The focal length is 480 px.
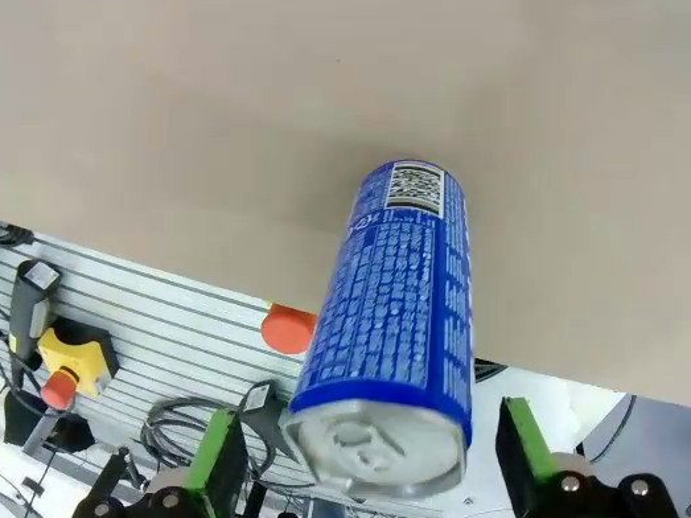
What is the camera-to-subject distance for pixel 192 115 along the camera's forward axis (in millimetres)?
204

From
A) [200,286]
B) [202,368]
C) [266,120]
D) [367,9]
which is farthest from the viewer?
[202,368]

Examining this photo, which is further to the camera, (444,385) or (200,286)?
(200,286)

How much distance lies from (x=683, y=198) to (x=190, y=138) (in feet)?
0.752

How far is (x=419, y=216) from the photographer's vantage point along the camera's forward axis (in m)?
0.161

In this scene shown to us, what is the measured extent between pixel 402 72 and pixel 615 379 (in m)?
0.214

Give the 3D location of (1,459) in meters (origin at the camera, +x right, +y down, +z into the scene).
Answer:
(-0.662, 0.387, 0.702)

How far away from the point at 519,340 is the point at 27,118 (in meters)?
0.299

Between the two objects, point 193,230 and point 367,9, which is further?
point 193,230

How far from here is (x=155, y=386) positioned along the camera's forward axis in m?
0.544

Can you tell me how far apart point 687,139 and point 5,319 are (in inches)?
27.92

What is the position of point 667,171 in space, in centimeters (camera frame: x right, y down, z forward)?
(14.1, -3.9, 17.4)

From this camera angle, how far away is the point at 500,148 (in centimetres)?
18.7

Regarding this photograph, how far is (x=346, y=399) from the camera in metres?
0.105

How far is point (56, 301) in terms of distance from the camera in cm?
49.3

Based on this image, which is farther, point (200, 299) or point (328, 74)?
point (200, 299)

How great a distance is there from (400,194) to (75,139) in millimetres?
175

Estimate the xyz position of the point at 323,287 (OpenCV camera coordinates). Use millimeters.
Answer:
(-12, 15, 251)

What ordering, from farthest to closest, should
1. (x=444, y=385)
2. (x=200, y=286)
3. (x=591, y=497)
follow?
(x=200, y=286), (x=444, y=385), (x=591, y=497)

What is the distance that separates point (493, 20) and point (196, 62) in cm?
12.3

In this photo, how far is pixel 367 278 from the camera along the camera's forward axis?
0.453 ft

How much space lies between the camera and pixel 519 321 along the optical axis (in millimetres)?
239

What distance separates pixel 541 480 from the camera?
0.091m
